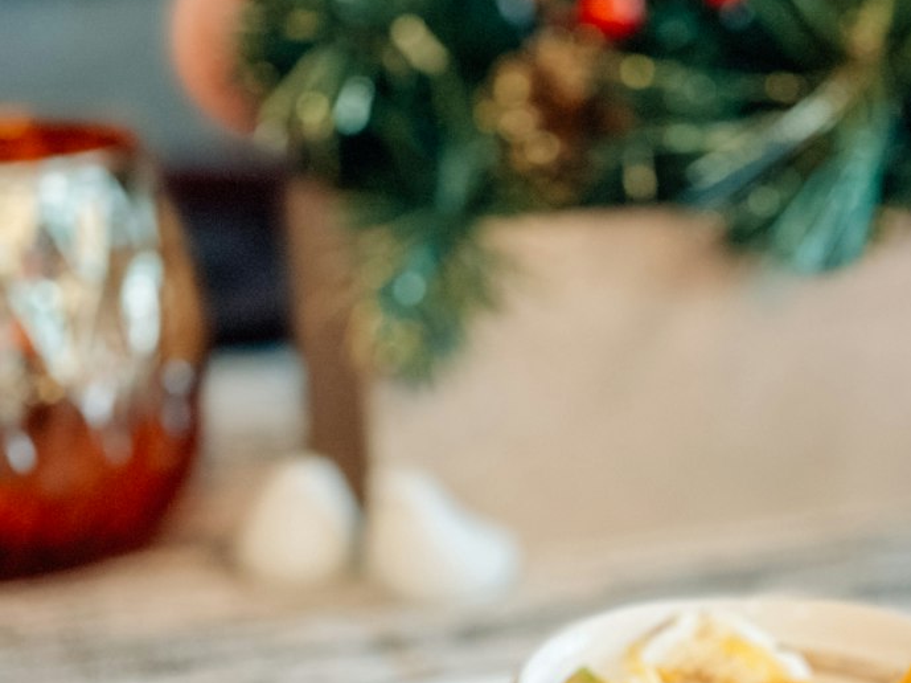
- quick q: the pink ornament ball at [225, 5] under 40 cm from the cam?
- No.
- For this image, determine the depth of the small white ornament at [433, 543]. Reply in plain English.
- From where the picture was taken, the small white ornament at [433, 543] is about 77.8 cm away.
- How distant is the point at [537, 538] from the small white ornament at [433, 543]? Reply in plain English.
- The small white ornament at [433, 543] and the point at [537, 538] are 8.5 cm apart.
